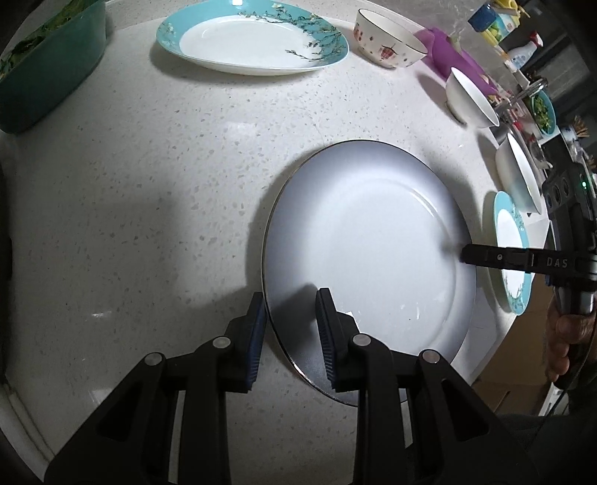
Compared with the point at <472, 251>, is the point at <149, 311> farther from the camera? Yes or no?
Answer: No
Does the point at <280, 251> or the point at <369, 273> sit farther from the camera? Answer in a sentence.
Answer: Of the point at <280, 251> and the point at <369, 273>, the one sitting further away is the point at <369, 273>.
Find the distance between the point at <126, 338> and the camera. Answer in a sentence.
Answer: The range from the camera to the point at <126, 338> is 4.5 in.
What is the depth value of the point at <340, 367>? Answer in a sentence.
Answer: From where the picture was taken, the point at <340, 367> is about 2.9 in away.
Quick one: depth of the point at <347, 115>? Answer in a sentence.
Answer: The estimated depth of the point at <347, 115> from the camera is 8.5 in.
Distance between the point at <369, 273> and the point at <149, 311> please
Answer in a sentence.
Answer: The segment joining the point at <369, 273> and the point at <149, 311> has a length of 6.5 in.
